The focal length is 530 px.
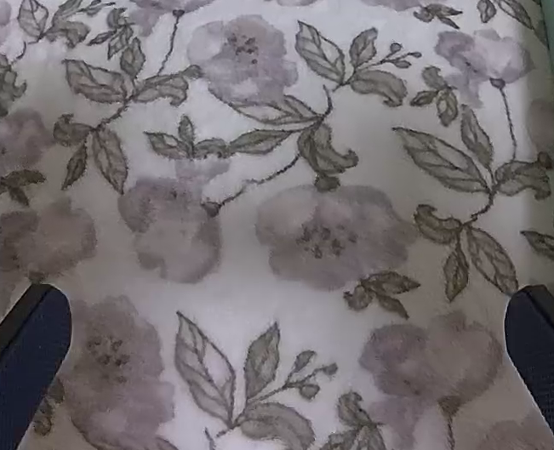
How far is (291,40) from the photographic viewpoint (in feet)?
1.038

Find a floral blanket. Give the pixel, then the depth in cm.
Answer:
(134,101), 30.1 cm

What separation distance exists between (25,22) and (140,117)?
141mm

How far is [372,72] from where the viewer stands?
0.303 meters

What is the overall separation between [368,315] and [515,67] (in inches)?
7.43

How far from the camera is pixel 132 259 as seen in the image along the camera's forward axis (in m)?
0.260

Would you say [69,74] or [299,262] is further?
[69,74]

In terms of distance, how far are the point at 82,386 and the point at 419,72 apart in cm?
25.9

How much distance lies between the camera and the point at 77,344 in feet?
0.792

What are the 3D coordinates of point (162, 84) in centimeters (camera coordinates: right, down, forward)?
(-7.0, -8.4, 30.5)

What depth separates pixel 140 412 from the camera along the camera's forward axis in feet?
0.749

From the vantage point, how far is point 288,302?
9.83 inches

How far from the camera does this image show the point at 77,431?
0.224 meters

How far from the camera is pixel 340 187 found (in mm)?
273

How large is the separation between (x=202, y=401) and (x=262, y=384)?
0.093 ft

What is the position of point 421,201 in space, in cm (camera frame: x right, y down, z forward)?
(7.6, -1.1, 26.9)

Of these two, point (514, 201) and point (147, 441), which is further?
point (514, 201)

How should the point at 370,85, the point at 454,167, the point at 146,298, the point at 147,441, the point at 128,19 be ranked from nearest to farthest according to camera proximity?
the point at 147,441 → the point at 146,298 → the point at 454,167 → the point at 370,85 → the point at 128,19
